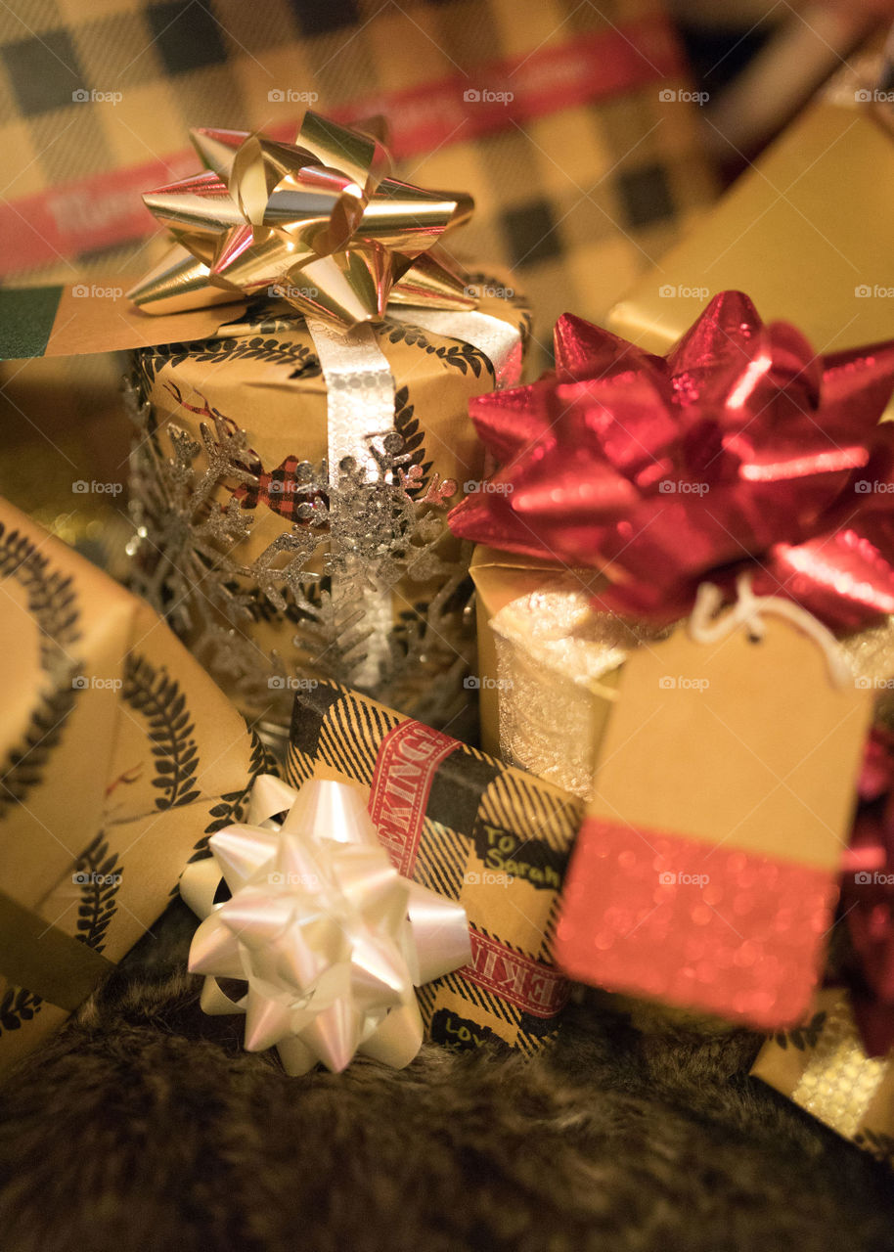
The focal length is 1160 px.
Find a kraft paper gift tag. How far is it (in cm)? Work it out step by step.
Location: (718, 827)
Edges: (673, 1003), (774, 616)
Span in pixels = √((774 - 673)² + (1003 - 616)²) = 400 px
Actual span ≈ 8.9 cm
Distance = focal length × actual span / span in pixels = 1160 × 8.9 / 400 = 25.8 cm
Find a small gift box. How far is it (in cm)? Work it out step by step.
Location: (316, 423)
Edges: (286, 718), (311, 116)
Span in pixels = √((311 - 286)² + (718 - 116)²) = 603 px
Actual span ≈ 15.8 cm
Distance = focal length × actual span / span in pixels = 1160 × 15.8 / 603 = 30.4 cm
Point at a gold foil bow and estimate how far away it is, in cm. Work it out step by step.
Location: (303, 227)
Edges: (157, 219), (466, 219)
Span in pixels = 466 - 157 = 309 px
Actual span ≈ 7.9 cm
Distance = focal length × actual span / span in pixels = 1160 × 7.9 / 309 = 29.7 cm
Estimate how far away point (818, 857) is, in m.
0.253
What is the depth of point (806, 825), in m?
0.253
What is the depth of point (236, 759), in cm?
30.2
